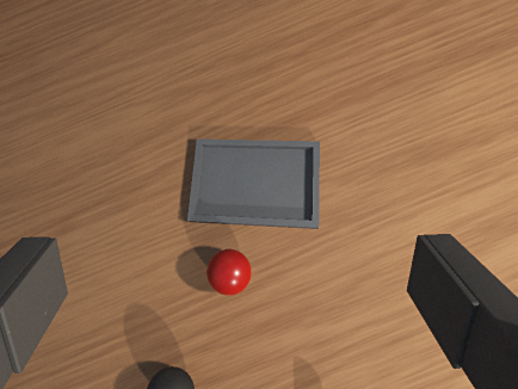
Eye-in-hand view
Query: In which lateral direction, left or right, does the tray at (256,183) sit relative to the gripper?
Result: Right
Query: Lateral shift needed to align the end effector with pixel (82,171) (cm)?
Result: Left 17.9 cm
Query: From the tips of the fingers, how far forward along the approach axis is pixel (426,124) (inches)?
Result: 11.5 in
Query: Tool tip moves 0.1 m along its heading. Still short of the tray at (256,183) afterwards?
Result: Yes
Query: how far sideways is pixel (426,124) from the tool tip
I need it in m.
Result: Right 0.201 m
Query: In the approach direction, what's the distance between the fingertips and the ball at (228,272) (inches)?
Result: 7.3 in
